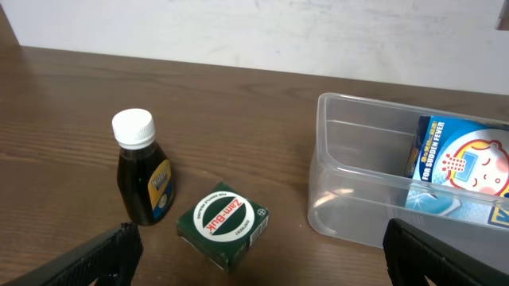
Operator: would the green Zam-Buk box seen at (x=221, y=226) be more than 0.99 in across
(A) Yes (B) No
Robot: A
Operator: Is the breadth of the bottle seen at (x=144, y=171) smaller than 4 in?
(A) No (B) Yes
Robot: B
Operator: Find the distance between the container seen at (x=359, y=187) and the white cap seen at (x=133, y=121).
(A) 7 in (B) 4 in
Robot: A
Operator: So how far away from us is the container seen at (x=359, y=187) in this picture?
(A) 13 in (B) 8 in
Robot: B
